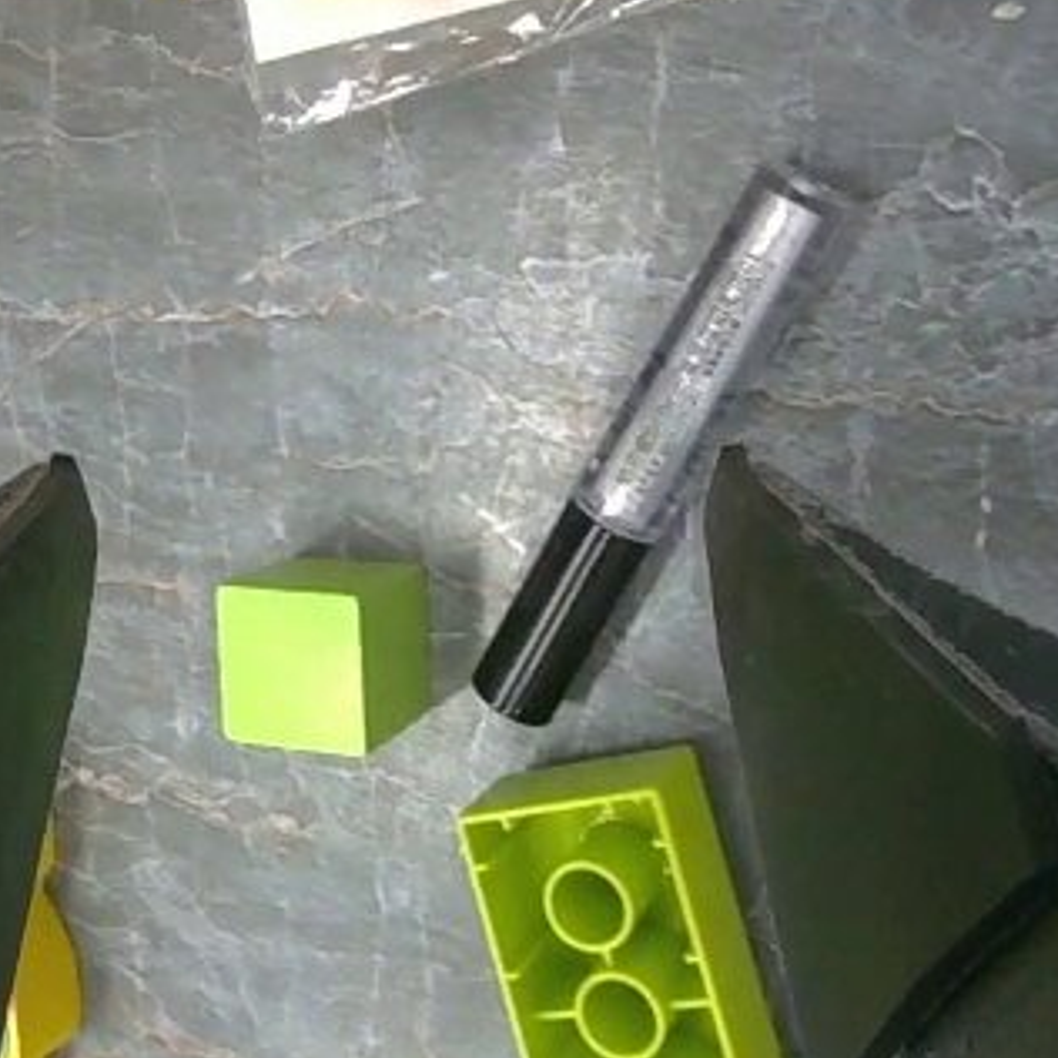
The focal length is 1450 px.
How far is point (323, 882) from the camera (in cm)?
24.6
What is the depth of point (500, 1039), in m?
0.23
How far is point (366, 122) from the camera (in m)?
0.23
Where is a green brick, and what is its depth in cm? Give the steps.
Location: (611, 912)
Edges: (503, 993), (742, 927)
Apparent size = sqrt((742 - 503)^2 + (993 - 927)^2) = 248 px
Physical size ≈ 3.6 cm
Depth = focal length * physical size / apparent size = 1450 * 3.6 / 248 = 21.0 cm
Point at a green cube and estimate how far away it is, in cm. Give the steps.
Location: (326, 617)
Edges: (219, 657), (430, 657)
Apparent size = 430 - 219 = 211 px
Physical size ≈ 3.3 cm
Depth = focal length * physical size / apparent size = 1450 * 3.3 / 211 = 22.7 cm
